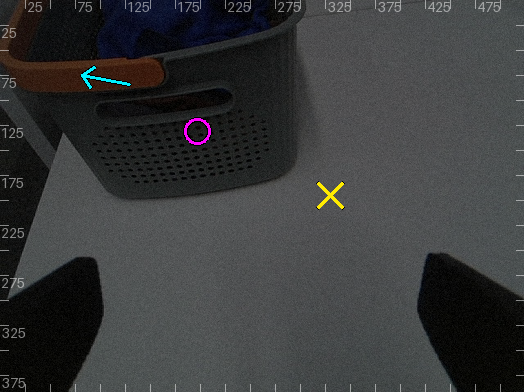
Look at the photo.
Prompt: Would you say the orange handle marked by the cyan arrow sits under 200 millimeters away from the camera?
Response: no

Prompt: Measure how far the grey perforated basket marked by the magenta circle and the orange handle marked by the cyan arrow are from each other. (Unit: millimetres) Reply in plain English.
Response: Approximately 108 millimeters.

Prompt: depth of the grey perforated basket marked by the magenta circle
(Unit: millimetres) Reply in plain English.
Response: It's 378 millimeters away.

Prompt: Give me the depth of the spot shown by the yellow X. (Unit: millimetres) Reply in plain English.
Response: About 447 millimeters from the camera.

